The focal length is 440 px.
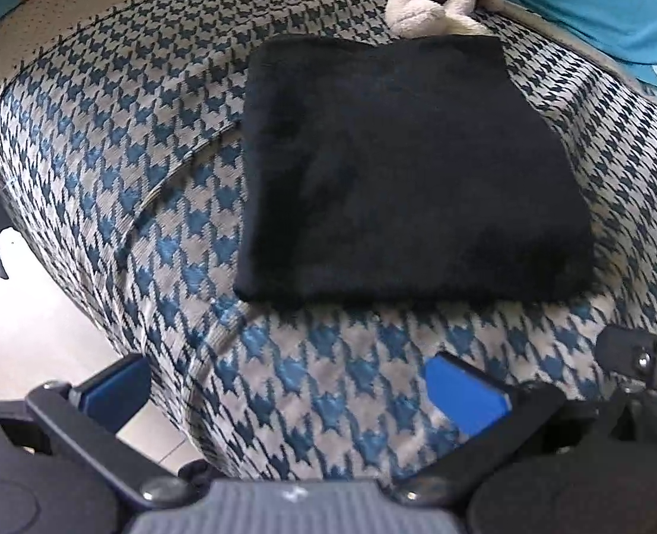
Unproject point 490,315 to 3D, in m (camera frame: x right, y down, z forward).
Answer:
(0.081, 0.024, 0.210)

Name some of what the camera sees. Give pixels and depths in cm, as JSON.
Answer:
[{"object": "dark navy garment", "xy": [403, 177], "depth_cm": 23.1}, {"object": "houndstooth bed cover", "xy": [119, 154], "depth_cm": 25.1}]

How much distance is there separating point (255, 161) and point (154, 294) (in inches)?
3.51

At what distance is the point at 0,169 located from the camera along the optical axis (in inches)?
12.32

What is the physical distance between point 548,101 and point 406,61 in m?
0.15

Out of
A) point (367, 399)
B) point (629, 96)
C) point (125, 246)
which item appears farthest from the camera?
point (629, 96)

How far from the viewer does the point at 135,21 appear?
33.5cm

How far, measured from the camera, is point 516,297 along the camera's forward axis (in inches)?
8.38

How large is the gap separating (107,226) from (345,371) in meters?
0.16

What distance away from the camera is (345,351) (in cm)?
19.9

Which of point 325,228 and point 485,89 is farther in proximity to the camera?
point 485,89

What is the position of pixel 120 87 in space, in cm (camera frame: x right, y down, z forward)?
(-15.2, -13.2, 28.0)

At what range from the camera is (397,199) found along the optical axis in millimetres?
224

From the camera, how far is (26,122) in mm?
273

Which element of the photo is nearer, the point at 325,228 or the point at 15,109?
the point at 325,228

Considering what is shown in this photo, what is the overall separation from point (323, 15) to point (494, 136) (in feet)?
0.75

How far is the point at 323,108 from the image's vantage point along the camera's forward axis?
0.26m

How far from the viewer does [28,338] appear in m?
0.56
